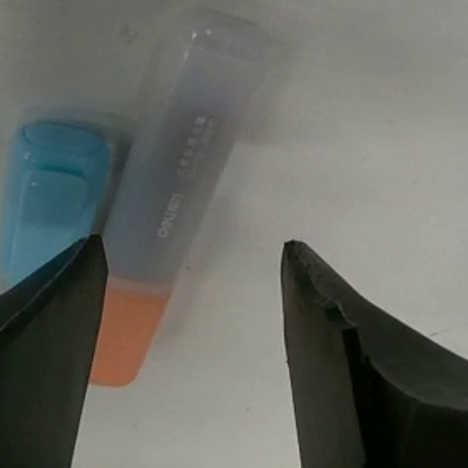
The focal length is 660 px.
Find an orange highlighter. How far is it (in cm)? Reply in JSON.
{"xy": [213, 69], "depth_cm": 15.5}
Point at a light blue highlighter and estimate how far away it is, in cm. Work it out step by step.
Pixel: (61, 161)
Endpoints: (4, 199), (99, 211)
Apparent size = sqrt((99 - 4)^2 + (211 - 199)^2) = 96 px
Real size ≈ 2.4 cm
Distance from the camera = focal length * real size / apparent size = 660 * 2.4 / 96 = 16.5 cm
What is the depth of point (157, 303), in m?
0.183
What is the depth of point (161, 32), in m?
0.148
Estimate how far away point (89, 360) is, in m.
0.131
